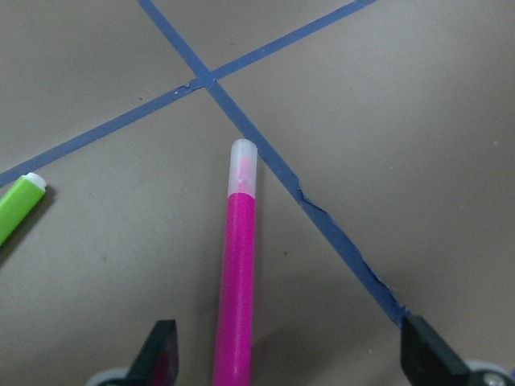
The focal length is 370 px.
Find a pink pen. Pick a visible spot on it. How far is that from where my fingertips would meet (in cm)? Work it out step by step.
Where the fingertips would meet: pixel (287, 330), depth ≈ 16.0 cm
Pink pen: pixel (231, 371), depth ≈ 15.8 cm
Forward = object depth - fingertip depth = 15.8 - 16.0 = -0.2 cm
Right of the fingertips ≈ -2.4 cm
Down from the fingertips ≈ 1.7 cm
Distance = √(forward² + right² + down²) = √((-0.2)² + (-2.4)² + 1.7²) = 2.9 cm
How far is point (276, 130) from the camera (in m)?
0.232
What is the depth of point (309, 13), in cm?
28.7
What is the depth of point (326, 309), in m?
0.177
